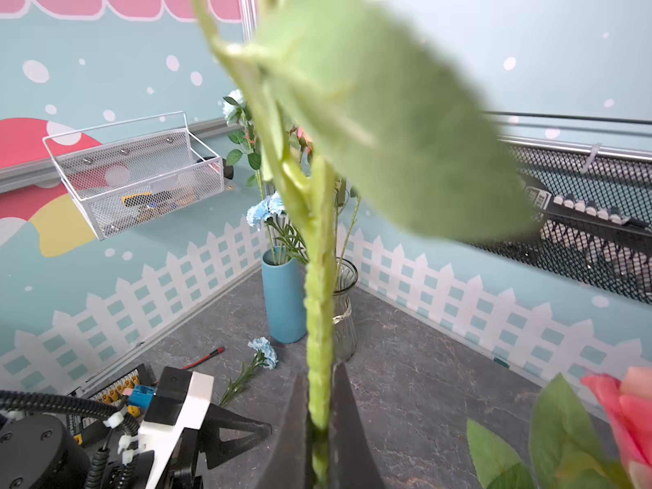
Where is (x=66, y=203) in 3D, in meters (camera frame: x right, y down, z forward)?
(-0.501, -0.074, 0.503)

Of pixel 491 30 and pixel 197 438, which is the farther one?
pixel 491 30

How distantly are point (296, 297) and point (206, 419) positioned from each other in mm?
325

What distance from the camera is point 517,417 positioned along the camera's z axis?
0.544 m

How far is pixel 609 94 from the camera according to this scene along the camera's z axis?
1.278ft

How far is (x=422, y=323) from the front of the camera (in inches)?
28.17

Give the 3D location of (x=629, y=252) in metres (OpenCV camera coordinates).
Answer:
(0.355, 0.008, 0.336)

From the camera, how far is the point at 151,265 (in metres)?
0.678

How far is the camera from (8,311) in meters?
0.487

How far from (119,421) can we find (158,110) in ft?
1.927

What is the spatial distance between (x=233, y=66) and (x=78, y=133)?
0.623 m

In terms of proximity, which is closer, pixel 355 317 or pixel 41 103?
pixel 41 103

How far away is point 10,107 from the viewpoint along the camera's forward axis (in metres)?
0.409

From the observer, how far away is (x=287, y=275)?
564 mm

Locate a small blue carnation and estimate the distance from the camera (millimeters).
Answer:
(268,347), 593 millimeters

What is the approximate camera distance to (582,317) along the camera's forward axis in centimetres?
53.1

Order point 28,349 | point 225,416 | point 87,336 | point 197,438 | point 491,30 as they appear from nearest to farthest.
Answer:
point 197,438 → point 225,416 → point 491,30 → point 28,349 → point 87,336

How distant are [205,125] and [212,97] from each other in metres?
0.074
